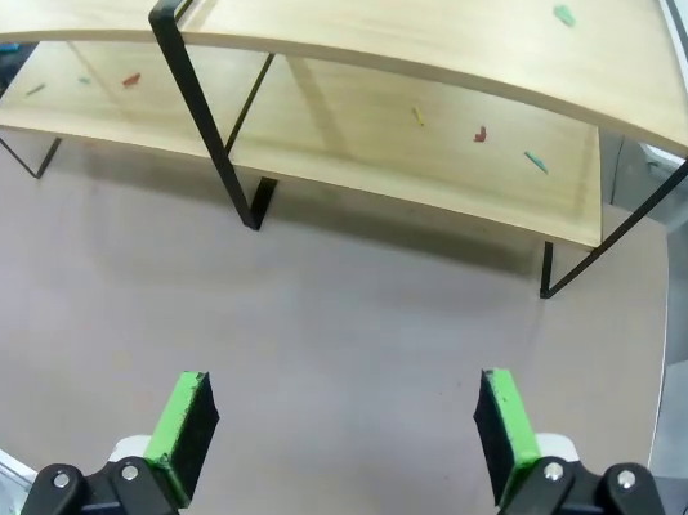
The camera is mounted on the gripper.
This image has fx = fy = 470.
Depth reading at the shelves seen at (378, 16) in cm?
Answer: approximately 30.1 centimeters
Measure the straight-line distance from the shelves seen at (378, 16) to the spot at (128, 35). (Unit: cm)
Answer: approximately 19.8 centimeters
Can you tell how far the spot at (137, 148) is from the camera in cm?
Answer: approximately 49.0 centimeters
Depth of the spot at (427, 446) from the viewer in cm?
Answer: approximately 51.4 centimeters
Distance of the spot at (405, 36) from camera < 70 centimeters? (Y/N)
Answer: Y
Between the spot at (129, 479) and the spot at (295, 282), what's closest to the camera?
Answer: the spot at (129, 479)
